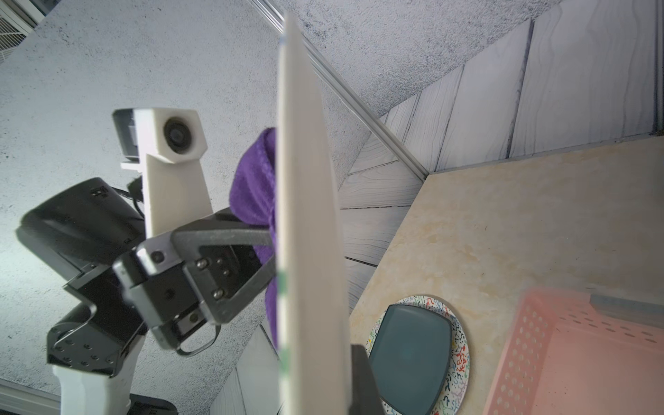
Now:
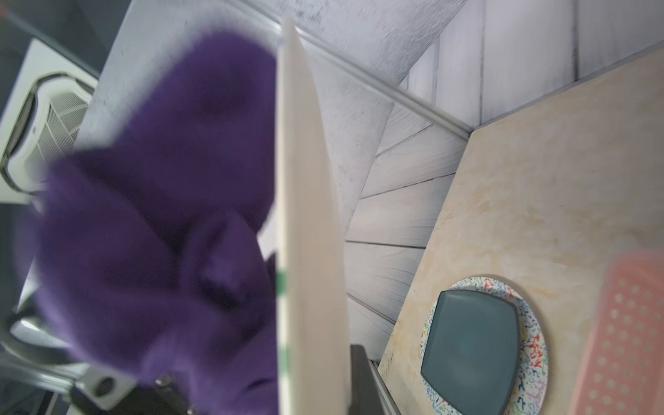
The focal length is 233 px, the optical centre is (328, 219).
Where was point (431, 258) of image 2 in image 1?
[381, 276]
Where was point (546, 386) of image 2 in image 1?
[466, 386]
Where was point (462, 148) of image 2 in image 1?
[418, 186]
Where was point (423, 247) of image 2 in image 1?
[375, 265]
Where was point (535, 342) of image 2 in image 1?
[461, 352]
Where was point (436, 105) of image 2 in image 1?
[404, 145]
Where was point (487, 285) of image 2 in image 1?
[428, 303]
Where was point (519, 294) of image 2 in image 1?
[453, 313]
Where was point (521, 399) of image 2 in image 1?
[446, 398]
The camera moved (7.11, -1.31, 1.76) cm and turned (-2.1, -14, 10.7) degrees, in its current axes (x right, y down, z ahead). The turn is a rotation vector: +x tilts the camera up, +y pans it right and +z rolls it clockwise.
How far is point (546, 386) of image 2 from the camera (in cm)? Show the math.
Match in image 1: (466, 386)
Lens distortion: small, but non-square pixels can throw off triangulation
Depth by eye ≈ 30.3 cm
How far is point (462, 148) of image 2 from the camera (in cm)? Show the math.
Match in image 1: (418, 186)
Lens distortion: small
Without the rotation = (418, 186) rotated by (2.1, 14, -10.7) degrees = (482, 148)
Shift in x = 482 - 462 = 20 px
Pixels from centre = 482 - 328 = 154 px
Depth = (focal length × move right - pixels from centre × move ahead) / shift = (233 × 7.11 - 154 × 1.76) / 20 = (1656.63 - 271.04) / 20 = 1385.59 / 20 = 69.3 cm
